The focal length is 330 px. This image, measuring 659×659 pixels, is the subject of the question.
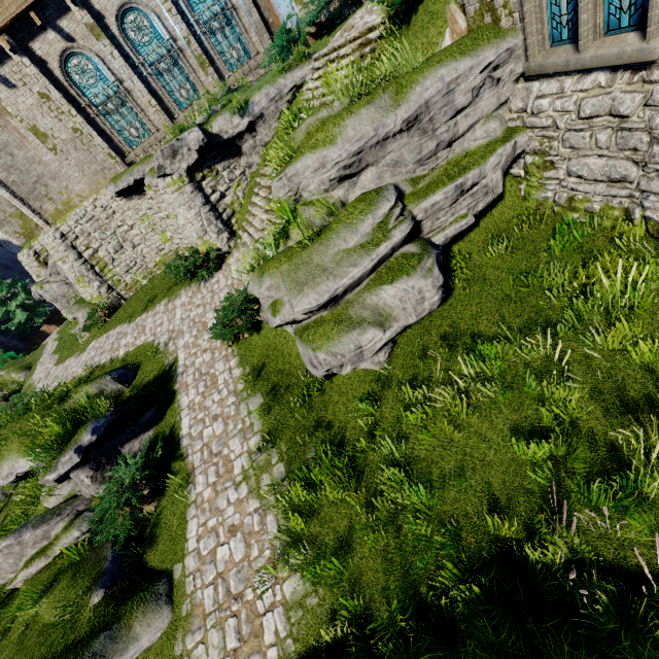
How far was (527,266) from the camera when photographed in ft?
22.7

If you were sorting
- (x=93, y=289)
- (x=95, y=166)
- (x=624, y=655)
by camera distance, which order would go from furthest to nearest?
(x=93, y=289) > (x=95, y=166) > (x=624, y=655)

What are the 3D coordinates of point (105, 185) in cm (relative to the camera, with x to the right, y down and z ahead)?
(-1110, -712, 1633)

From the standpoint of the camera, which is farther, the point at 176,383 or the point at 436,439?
the point at 176,383

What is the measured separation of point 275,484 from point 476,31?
9.65m

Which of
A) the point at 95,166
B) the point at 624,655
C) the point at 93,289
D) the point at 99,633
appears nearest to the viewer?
the point at 624,655

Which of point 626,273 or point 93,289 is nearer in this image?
point 626,273

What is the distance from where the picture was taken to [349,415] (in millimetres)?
6836

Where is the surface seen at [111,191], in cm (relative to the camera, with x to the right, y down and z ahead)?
(-1006, -640, 1523)

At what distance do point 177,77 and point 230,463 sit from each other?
685 inches

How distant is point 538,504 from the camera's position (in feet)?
13.9

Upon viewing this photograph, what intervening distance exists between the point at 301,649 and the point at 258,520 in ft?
6.36

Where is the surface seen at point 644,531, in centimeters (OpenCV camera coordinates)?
(353, 227, 370)

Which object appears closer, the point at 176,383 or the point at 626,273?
the point at 626,273

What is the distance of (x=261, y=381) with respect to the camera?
324 inches

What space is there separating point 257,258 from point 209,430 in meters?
4.32

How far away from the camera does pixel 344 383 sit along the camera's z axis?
739 cm

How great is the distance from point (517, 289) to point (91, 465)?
34.2 ft

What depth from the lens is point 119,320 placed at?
50.6 ft

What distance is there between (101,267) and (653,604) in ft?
70.5

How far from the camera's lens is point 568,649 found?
10.5 ft

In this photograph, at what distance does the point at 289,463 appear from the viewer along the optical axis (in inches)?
253

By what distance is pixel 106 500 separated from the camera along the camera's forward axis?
698 cm
